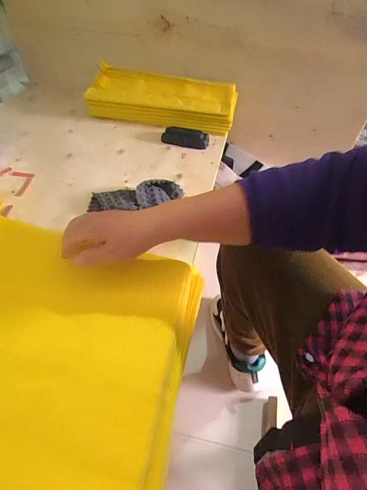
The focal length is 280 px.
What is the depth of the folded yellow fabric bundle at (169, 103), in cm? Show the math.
Opposite edges: (88, 87), (235, 112)
Real size: about 38.5 cm
Apparent size = sqrt((235 - 88)^2 + (112 - 87)^2) = 149 px
Distance = focal length * real size / apparent size = 280 * 38.5 / 149 = 72.3 cm
